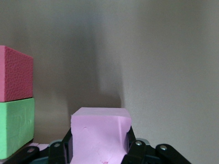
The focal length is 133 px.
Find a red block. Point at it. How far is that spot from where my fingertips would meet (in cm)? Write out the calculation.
Where the fingertips would meet: at (101, 130), depth ≈ 16.4 cm
Red block: at (15, 78), depth ≈ 15.6 cm
Forward = object depth − fingertip depth = 15.6 − 16.4 = -0.8 cm
Right of the fingertips ≈ -10.2 cm
Down from the fingertips ≈ -6.4 cm
Total distance = √(forward² + right² + down²) = √((-0.8)² + (-10.2)² + (-6.4)²) = 12.1 cm
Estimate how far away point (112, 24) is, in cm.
20.8
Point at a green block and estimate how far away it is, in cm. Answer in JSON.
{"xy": [15, 126], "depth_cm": 15.2}
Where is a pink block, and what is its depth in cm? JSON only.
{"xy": [101, 131], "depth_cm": 12.9}
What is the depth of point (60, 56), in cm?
20.1
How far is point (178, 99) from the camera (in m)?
0.21
